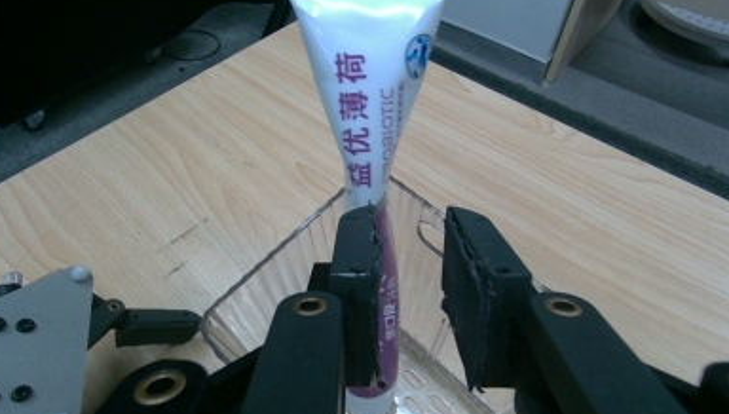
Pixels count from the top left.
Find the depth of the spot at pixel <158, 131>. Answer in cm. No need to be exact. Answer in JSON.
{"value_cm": 36}

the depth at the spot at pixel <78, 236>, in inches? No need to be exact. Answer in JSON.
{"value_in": 12}

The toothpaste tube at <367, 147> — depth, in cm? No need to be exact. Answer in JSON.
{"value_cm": 11}

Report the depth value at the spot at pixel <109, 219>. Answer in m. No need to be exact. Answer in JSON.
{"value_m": 0.30}

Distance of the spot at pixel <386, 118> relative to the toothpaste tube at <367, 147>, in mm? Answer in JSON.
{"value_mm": 15}

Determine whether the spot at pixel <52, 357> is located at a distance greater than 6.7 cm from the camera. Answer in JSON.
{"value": true}

